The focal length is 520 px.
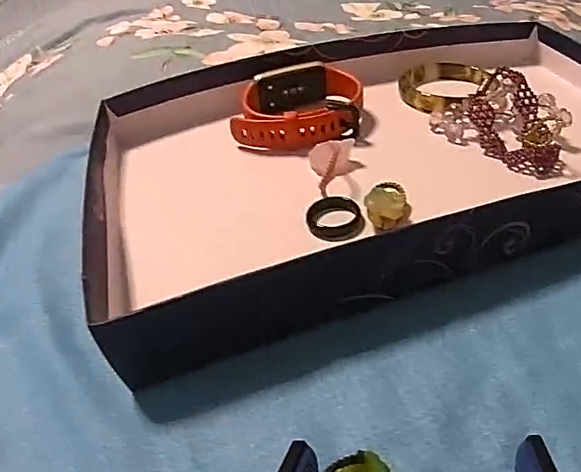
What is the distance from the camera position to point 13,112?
0.534 m

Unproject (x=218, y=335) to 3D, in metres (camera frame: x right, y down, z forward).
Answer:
(-0.023, 0.030, 0.158)

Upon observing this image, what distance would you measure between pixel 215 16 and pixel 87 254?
2.276 ft

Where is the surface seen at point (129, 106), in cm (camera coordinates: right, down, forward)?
(-9.6, -7.7, 28.8)

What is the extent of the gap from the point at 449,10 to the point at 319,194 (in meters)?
0.709

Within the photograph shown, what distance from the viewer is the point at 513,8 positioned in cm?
78.2

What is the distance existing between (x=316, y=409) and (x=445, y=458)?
1.59 inches

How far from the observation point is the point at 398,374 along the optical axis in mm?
151

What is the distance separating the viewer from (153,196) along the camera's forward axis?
247 mm

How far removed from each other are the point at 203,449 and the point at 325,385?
4.2cm

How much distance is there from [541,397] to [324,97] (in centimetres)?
21.5

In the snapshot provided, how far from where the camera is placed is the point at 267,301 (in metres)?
0.156

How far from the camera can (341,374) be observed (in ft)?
0.506

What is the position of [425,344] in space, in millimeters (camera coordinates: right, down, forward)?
(42, 34, 158)

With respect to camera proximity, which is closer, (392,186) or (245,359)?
(245,359)

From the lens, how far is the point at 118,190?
0.257m

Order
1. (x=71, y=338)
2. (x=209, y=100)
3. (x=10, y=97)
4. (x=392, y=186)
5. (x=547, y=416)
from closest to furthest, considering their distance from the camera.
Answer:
(x=547, y=416) → (x=71, y=338) → (x=392, y=186) → (x=209, y=100) → (x=10, y=97)

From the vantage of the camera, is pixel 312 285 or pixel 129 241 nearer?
pixel 312 285

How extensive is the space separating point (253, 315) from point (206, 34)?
51.7cm

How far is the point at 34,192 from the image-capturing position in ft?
0.884

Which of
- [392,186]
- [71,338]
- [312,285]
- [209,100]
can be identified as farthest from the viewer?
[209,100]

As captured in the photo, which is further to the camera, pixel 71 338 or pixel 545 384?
pixel 71 338

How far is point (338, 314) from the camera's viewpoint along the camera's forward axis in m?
0.169
